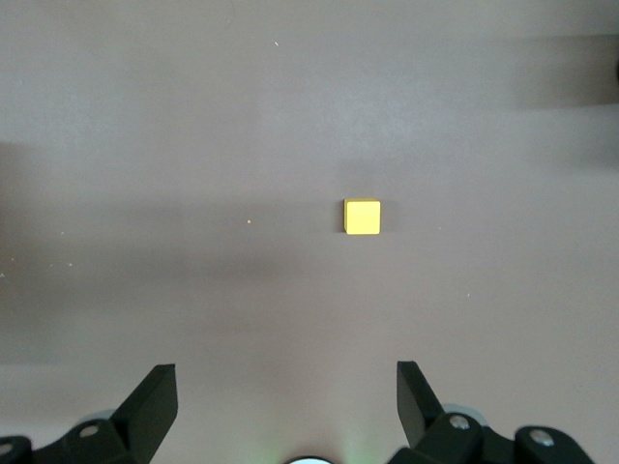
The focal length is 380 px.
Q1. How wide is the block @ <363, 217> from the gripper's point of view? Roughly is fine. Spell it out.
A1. five centimetres

